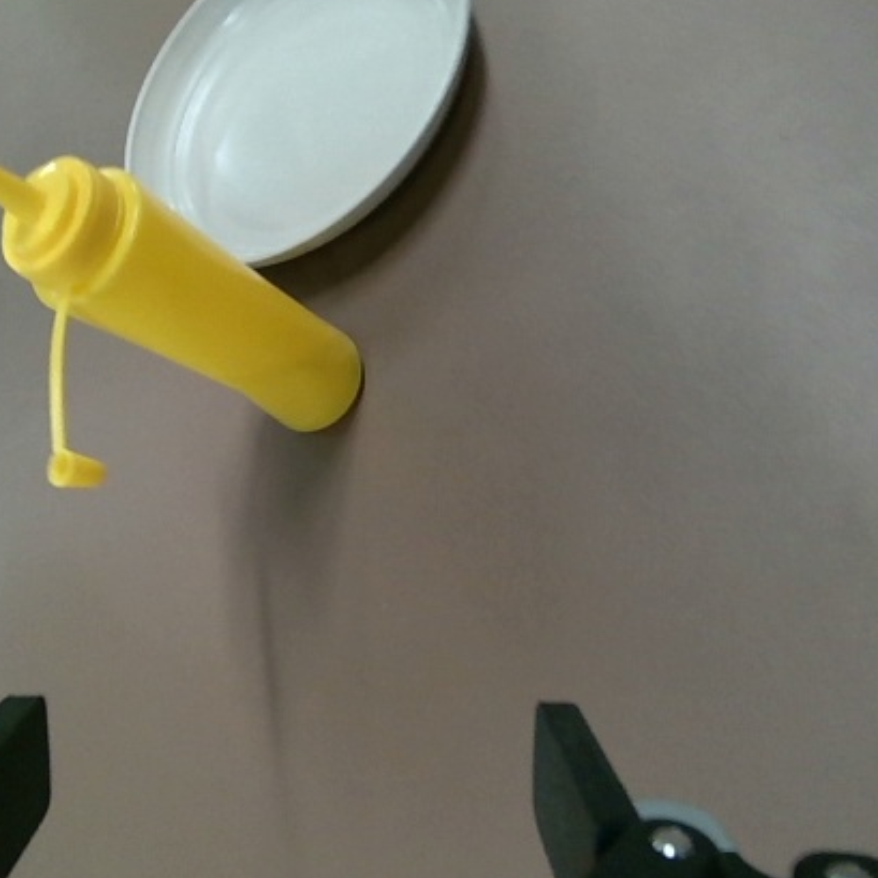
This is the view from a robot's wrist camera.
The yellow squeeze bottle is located 13 centimeters from the end effector's fingertips.
